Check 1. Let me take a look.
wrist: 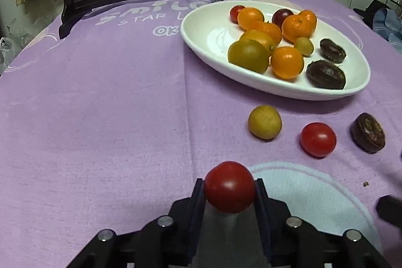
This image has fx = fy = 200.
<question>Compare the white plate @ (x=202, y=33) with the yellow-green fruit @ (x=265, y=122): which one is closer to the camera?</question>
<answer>The yellow-green fruit is closer.</answer>
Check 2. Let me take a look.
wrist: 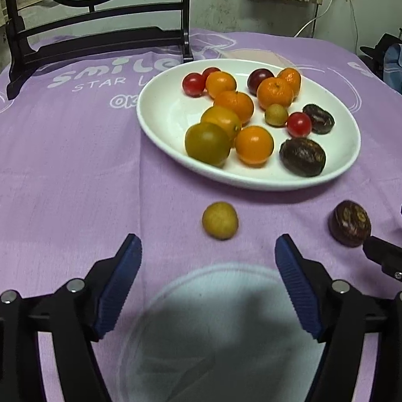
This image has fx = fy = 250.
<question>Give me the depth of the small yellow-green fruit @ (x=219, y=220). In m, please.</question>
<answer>0.170 metres.</answer>
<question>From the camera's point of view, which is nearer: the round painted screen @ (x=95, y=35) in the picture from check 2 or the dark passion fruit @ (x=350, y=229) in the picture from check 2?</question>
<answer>The dark passion fruit is the nearer one.</answer>
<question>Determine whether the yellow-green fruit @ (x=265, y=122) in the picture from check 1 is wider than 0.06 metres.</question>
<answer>no</answer>
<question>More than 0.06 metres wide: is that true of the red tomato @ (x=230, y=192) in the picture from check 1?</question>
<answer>no</answer>
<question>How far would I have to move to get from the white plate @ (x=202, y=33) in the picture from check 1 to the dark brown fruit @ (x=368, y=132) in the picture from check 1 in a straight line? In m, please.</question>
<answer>Estimated: 0.230 metres.</answer>
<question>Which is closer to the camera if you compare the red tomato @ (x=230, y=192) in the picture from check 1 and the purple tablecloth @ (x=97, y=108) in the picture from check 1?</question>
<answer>The red tomato, by the look of it.</answer>
